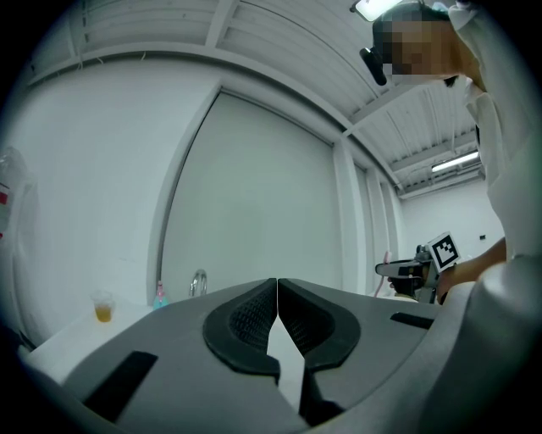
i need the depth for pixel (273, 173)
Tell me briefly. Pixel (273, 173) lies at roughly 99.3 centimeters from the camera.
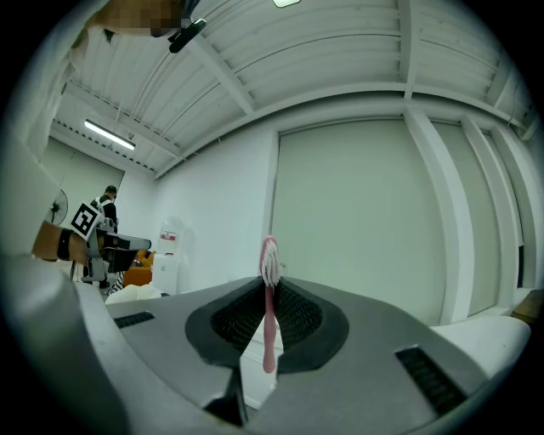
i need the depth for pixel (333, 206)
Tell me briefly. Pixel (333, 206) lies at roughly 103.2 centimeters from the camera.
